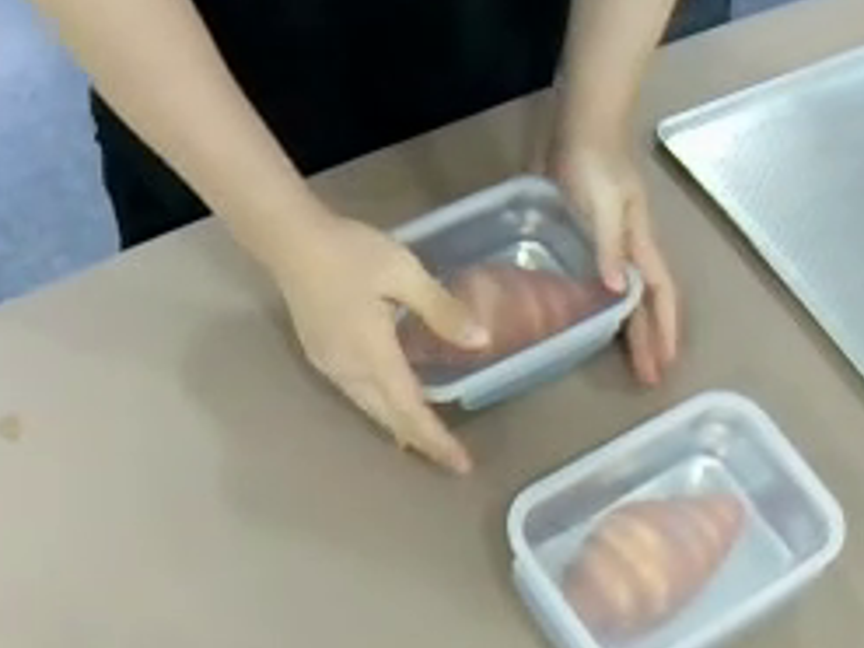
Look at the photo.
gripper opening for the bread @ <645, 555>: 0.069 meters
